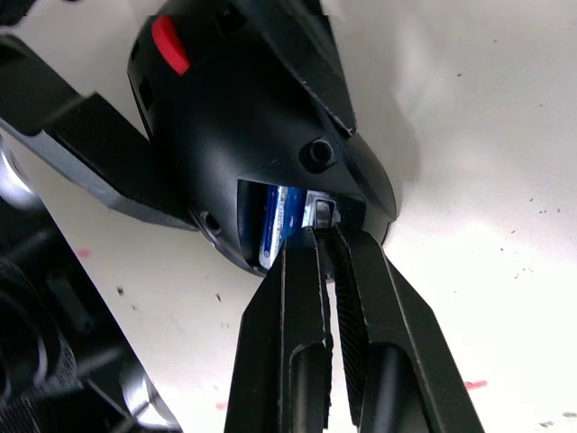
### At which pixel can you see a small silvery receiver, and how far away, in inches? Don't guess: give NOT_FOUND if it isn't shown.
<322, 216>, 4.1 inches

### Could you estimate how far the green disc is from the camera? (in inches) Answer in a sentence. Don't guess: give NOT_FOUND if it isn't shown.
NOT_FOUND

